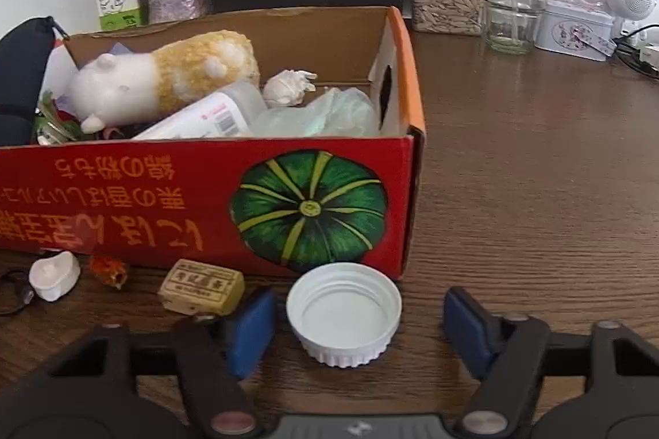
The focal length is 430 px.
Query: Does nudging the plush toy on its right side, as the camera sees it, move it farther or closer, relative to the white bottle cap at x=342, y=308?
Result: farther
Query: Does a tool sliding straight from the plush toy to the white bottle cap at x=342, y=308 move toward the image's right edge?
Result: yes
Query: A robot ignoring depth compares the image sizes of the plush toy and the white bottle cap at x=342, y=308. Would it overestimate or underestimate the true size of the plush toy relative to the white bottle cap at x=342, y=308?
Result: underestimate
